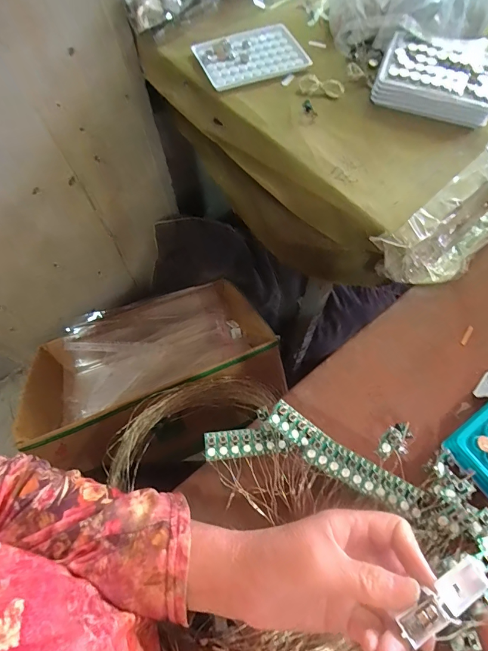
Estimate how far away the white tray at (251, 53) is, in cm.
49.7
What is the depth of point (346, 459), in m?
0.263
